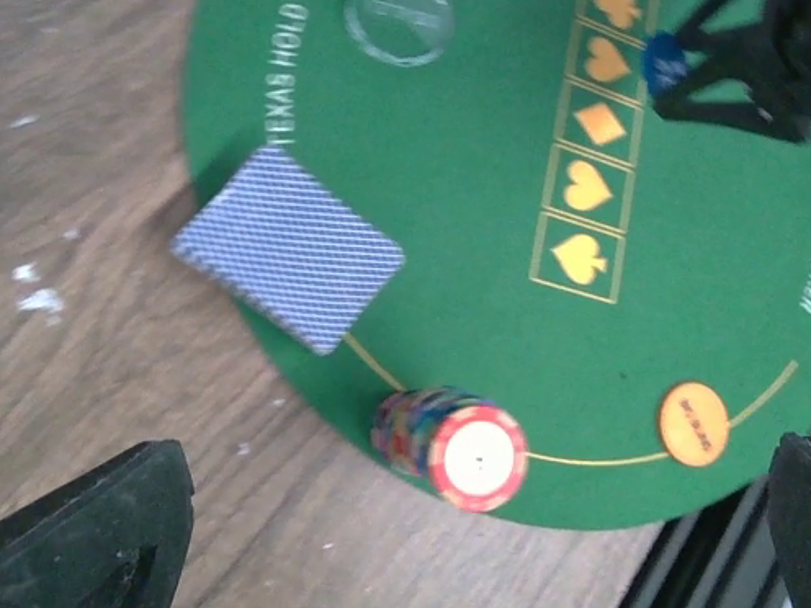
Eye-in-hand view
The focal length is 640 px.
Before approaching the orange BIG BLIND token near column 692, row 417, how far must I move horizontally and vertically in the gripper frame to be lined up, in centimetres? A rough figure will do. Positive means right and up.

[13, -19]

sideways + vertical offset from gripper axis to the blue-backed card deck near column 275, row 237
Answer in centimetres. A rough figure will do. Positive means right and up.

[-9, -5]

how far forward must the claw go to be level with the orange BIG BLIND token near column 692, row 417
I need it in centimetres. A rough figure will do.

24

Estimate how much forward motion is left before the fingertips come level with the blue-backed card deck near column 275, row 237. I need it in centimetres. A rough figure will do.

20

